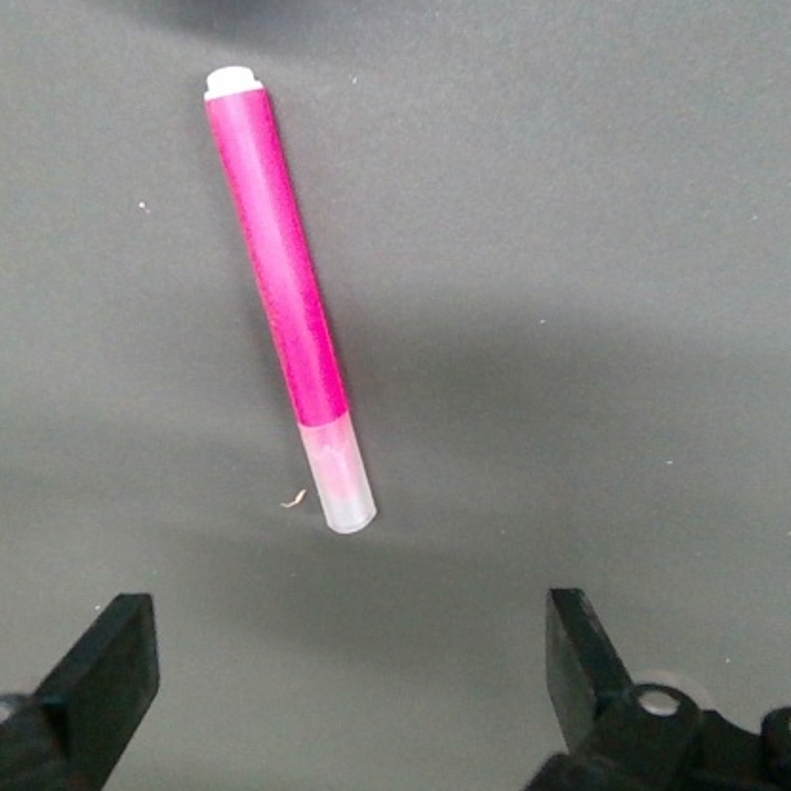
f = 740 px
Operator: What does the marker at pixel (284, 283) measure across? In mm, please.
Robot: 16 millimetres
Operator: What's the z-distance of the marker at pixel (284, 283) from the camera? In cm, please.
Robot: 19.9 centimetres
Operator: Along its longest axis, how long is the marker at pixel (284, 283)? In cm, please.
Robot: 13.4 centimetres
